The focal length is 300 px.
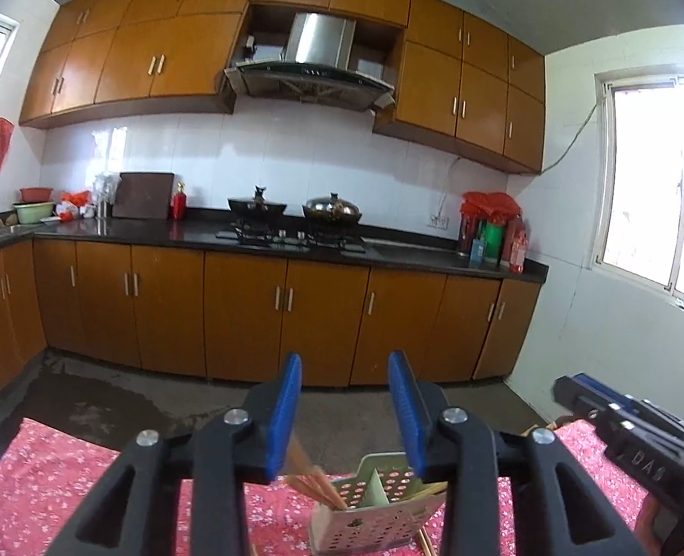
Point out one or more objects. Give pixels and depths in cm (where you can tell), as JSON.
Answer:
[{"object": "perforated metal utensil holder", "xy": [373, 516], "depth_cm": 21.7}, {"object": "dark counter", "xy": [396, 252]}]

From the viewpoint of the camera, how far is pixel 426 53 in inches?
52.81

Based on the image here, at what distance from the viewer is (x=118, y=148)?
1490 mm

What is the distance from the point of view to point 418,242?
6.642ft

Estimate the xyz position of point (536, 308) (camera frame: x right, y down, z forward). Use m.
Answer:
(1.278, 0.190, 1.689)

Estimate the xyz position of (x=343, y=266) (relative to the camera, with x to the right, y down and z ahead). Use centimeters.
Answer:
(0.9, -5.4, 138.4)

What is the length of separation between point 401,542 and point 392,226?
186.1 centimetres

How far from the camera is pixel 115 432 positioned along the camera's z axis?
0.935m

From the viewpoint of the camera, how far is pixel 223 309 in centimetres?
133.2

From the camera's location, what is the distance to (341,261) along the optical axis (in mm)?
1372

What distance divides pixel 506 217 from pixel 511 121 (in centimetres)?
66.1

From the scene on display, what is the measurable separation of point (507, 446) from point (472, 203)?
2.092m

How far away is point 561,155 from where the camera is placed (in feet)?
4.836

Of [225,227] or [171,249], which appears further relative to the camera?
[225,227]

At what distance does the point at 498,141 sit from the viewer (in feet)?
5.136

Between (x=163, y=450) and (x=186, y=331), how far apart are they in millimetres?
1467

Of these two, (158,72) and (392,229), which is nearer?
(158,72)
